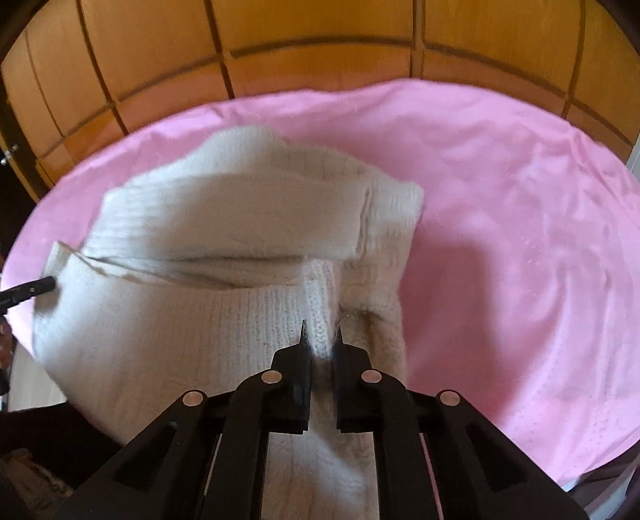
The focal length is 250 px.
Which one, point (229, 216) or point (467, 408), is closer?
point (467, 408)

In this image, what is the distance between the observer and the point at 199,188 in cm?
28.4

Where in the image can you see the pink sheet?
(526, 218)

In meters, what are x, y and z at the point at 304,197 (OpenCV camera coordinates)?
(-0.015, -0.062, 0.247)

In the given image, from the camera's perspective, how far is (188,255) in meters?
0.217

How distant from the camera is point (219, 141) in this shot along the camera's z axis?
0.320m

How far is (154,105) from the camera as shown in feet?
1.479

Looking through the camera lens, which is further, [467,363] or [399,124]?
[399,124]

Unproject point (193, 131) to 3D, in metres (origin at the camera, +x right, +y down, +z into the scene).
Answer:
(-0.262, -0.268, 0.433)

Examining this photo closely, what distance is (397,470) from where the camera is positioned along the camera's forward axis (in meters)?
0.042

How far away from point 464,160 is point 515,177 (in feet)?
0.284

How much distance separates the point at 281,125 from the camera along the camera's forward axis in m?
0.389

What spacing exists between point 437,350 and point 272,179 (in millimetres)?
233

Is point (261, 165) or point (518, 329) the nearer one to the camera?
point (518, 329)

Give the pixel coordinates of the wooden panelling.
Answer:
[320, 28]

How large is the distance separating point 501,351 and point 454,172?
22.5 cm

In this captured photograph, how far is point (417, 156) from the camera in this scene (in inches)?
11.95

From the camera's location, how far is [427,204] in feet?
0.859

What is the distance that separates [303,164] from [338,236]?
0.116 meters
